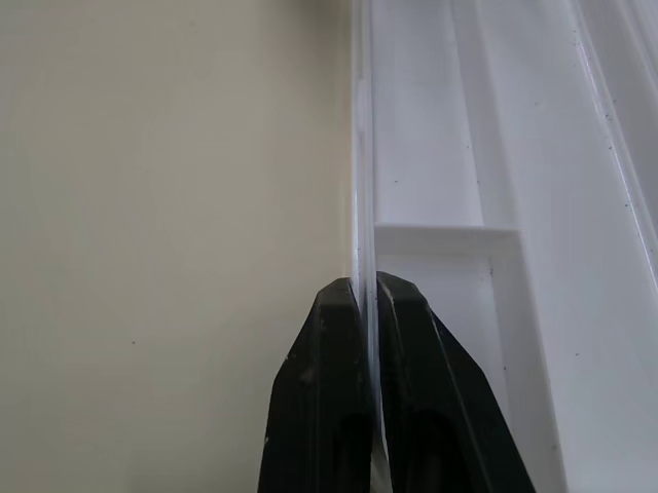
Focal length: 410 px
Query: From where the camera is, is the surface at (620, 251) the more distant one compared to the surface at (594, 91)?
Result: no
